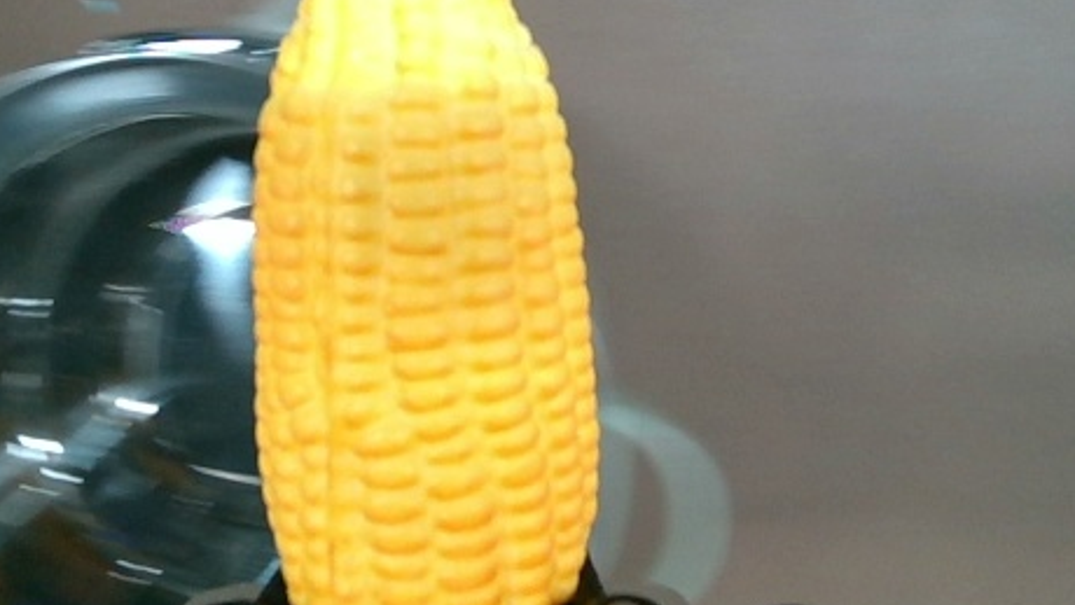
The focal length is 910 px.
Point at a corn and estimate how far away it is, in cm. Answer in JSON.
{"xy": [421, 309], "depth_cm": 10.8}
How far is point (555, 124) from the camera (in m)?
0.115
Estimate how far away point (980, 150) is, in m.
0.361
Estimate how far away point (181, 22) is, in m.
0.368
